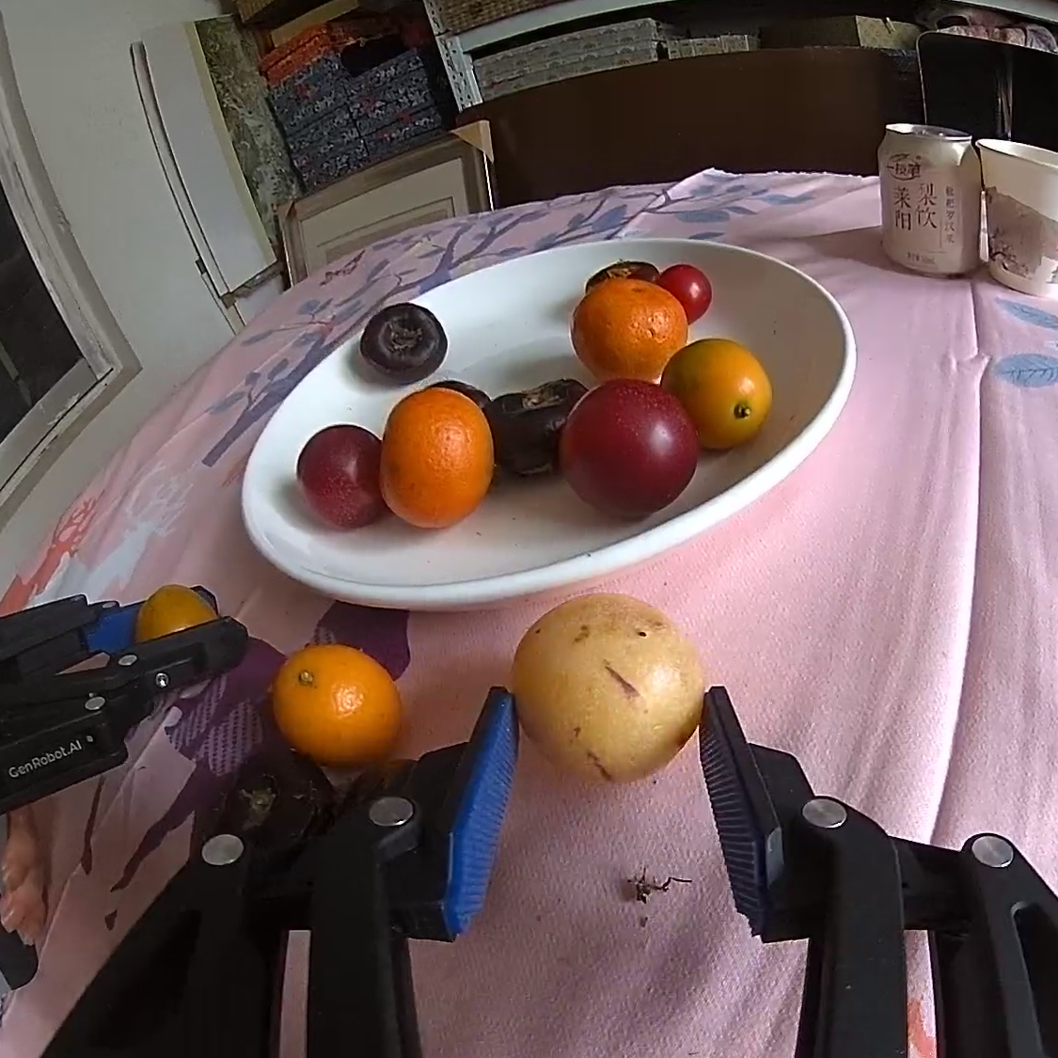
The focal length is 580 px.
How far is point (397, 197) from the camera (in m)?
1.059
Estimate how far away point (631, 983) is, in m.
0.099
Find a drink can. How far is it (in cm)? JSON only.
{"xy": [927, 198], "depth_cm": 24.3}
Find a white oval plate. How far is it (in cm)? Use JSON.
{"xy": [757, 481], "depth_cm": 14.1}
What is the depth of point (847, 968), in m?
0.046
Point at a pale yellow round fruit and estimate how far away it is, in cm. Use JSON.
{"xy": [607, 686], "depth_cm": 10.8}
